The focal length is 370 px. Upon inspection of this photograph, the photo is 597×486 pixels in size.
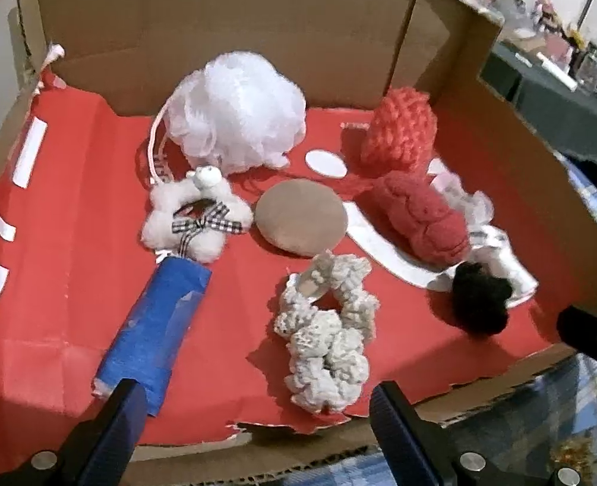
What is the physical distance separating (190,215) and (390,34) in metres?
0.23

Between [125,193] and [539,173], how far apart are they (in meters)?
0.30

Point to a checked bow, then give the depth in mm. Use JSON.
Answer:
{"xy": [217, 220], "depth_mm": 189}

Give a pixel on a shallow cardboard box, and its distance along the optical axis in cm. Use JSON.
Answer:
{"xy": [224, 30], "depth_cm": 23.4}

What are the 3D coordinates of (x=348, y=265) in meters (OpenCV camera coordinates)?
(0.023, 0.010, 0.166)

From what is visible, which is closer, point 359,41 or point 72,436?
point 72,436

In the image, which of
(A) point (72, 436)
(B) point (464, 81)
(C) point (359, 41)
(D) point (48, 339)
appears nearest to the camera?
(A) point (72, 436)

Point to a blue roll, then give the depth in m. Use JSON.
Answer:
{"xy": [161, 327], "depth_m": 0.145}

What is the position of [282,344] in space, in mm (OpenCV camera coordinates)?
(-7, 47, 168)

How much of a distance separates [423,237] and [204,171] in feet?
0.44

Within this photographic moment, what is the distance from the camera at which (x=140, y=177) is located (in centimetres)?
22.0

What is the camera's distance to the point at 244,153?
21.3 cm

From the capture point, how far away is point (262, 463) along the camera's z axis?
0.10 meters

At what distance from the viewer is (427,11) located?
25.7 centimetres

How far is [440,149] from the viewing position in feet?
1.06

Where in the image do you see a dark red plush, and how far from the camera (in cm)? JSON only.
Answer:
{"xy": [426, 217], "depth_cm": 21.2}

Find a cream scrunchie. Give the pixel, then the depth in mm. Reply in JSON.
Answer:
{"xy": [328, 336], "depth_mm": 145}

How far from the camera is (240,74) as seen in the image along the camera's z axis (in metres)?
0.20

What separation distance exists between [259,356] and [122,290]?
7.6 cm

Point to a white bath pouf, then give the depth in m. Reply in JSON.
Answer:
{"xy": [239, 113], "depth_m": 0.198}

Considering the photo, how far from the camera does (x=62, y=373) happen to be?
4.78 inches

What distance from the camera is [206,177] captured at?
203 mm

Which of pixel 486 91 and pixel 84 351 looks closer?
pixel 84 351
